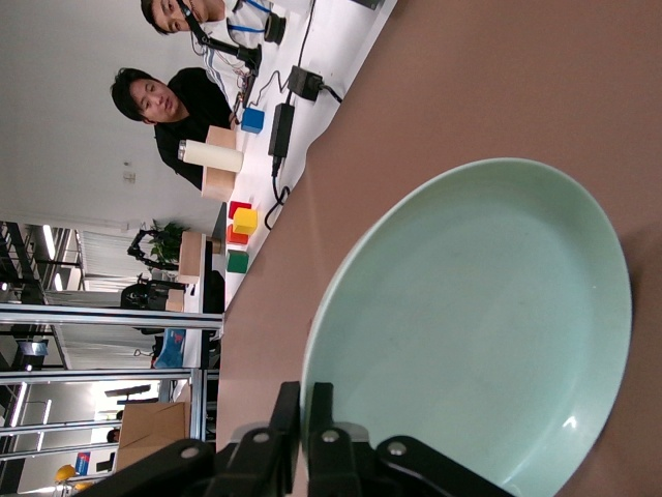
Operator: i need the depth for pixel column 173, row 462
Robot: Approximately 10.5 centimetres.
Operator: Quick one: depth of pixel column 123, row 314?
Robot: Approximately 110.3 centimetres.
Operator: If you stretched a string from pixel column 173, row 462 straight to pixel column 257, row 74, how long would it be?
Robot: Approximately 123.5 centimetres.
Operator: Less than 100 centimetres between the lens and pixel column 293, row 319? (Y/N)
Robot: Y.
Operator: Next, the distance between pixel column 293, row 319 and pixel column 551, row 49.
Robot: Approximately 51.5 centimetres.
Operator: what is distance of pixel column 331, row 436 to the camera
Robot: Approximately 11.6 centimetres.
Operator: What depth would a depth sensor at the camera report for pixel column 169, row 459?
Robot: Approximately 10.6 centimetres.
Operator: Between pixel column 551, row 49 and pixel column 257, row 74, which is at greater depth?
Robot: Pixel column 257, row 74.
